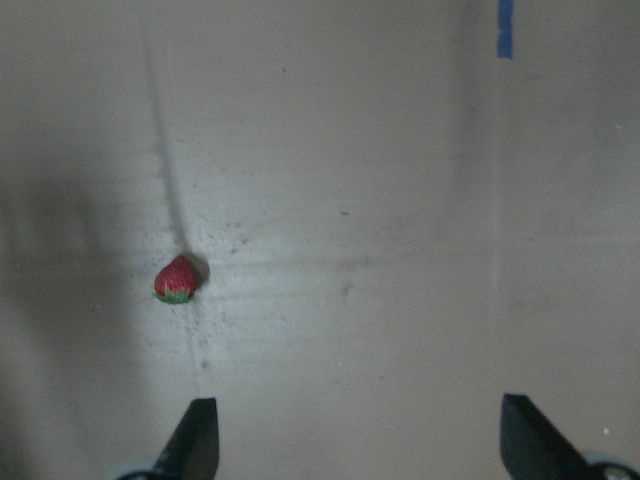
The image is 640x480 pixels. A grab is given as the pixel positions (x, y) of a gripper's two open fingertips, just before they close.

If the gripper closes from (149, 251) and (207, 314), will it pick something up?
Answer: Yes

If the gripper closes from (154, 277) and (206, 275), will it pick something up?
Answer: Yes

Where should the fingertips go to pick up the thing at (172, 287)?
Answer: [[152, 278], [210, 280]]

